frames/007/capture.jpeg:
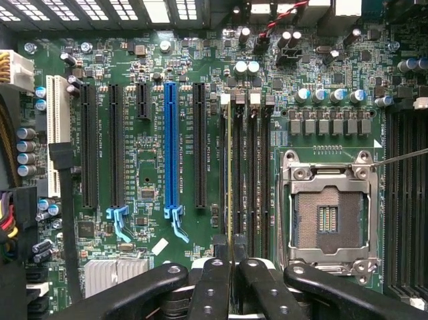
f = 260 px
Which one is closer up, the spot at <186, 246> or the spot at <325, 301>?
the spot at <325, 301>
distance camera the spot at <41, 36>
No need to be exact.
19 centimetres
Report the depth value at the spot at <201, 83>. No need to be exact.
19 centimetres
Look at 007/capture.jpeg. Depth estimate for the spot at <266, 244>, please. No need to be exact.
20 centimetres
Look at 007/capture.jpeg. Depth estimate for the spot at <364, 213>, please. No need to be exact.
20 centimetres
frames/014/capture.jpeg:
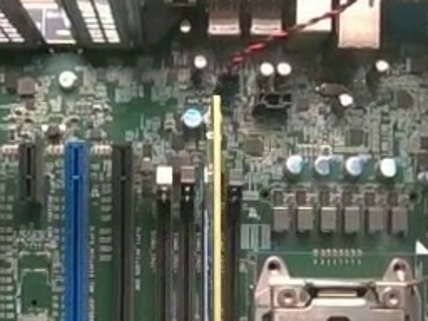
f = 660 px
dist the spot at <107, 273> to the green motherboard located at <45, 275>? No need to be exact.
3 centimetres
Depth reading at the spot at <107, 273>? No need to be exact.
29 centimetres
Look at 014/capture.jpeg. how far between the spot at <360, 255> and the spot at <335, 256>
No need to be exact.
1 centimetre
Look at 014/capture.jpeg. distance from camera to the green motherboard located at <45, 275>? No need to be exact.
29 centimetres
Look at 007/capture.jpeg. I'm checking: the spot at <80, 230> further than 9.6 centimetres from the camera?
yes
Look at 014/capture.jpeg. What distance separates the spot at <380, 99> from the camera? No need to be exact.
31 centimetres
